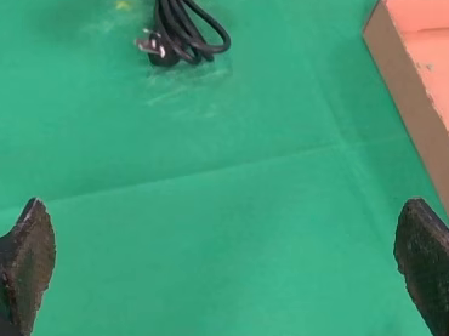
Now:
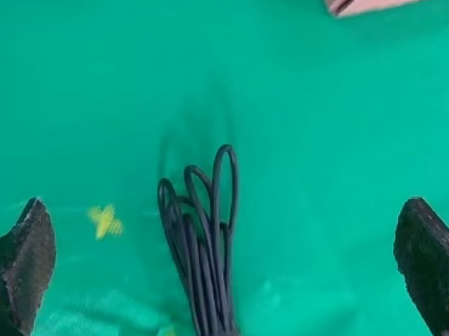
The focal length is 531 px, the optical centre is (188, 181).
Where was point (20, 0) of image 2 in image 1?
[262, 258]
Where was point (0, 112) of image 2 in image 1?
[249, 333]
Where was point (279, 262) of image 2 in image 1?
out of view
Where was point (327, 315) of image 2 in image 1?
out of view
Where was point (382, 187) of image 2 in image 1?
out of view
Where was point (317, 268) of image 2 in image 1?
out of view
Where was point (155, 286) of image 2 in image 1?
out of view
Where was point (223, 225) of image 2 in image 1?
out of view
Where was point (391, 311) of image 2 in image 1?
out of view
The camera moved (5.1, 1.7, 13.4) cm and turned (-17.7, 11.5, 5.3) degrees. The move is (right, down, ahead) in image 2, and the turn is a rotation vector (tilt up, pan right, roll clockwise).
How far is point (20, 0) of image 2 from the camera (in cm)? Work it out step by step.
In image 1: (262, 258)
Lens distortion: small
With the camera's turn undone = (262, 258) rotated by (17.7, -11.5, -5.3) degrees = (153, 90)
Shift in x = 153 - 20 = 133 px
Pixels from centre = 153 - 188 = -35 px
Depth = (focal length * move right - pixels from centre * move ahead) / shift = (531 * 5.1 - (-35) * 13.4) / 133 = (2708.1 - (-469)) / 133 = 3177.1 / 133 = 23.9 cm
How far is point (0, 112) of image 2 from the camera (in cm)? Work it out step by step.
In image 1: (249, 333)
Lens distortion: small
With the camera's turn undone = (249, 333) rotated by (17.7, -11.5, -5.3) degrees = (147, 163)
Shift in x = 147 - 0 = 147 px
Pixels from centre = 147 - 188 = -41 px
Depth = (focal length * move right - pixels from centre * move ahead) / shift = (531 * 5.1 - (-41) * 13.4) / 147 = (2708.1 - (-549.4)) / 147 = 3257.5 / 147 = 22.2 cm
